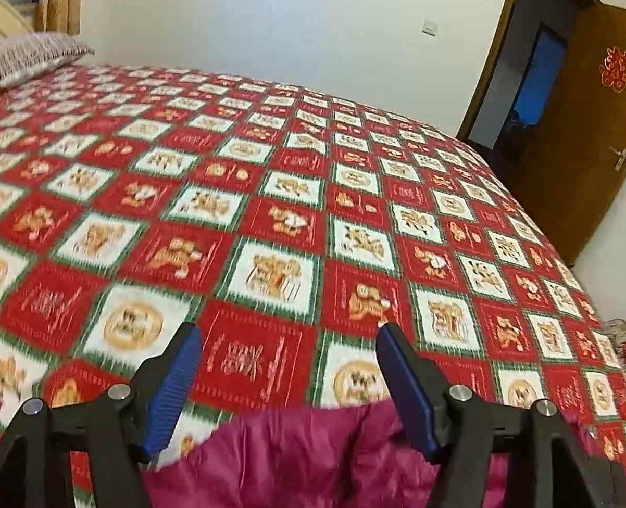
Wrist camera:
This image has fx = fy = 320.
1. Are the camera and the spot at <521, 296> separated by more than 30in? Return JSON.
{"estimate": false}
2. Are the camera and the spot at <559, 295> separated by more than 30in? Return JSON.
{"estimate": false}
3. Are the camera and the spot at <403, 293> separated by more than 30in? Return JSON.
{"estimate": false}
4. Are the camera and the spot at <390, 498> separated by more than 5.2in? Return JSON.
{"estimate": true}
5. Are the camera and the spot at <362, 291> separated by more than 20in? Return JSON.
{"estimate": false}
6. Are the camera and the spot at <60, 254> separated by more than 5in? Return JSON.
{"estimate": true}
